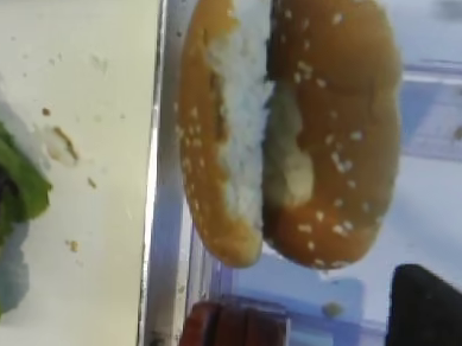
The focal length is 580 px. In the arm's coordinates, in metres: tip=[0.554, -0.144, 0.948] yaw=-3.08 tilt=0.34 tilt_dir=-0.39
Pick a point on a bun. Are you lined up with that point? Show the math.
Bun: at (335, 68)
Spot straight below the gripper: (231, 239)
Error right in the picture ≈ 0.023 m
Error up in the picture ≈ 0.045 m
Picture right, in the arm's axes = (cos(yaw), sin(yaw)) = (cos(-3.08), sin(-3.08)) = (-0.998, -0.062)
Picture up, in the arm's axes = (-sin(yaw), cos(yaw)) = (0.062, -0.998)
Move = error right · picture right + error up · picture up = 0.023 · (-0.998, -0.062) + 0.045 · (0.062, -0.998) = (-0.020, -0.046) m
Goal = tip + move = (0.554, -0.144) + (-0.020, -0.046) = (0.534, -0.190) m
Length of the move = √((-0.020)² + (-0.046)²) = 0.050 m
Lined up (within 0.02 m)? 0.050 ≥ 0.02, so no
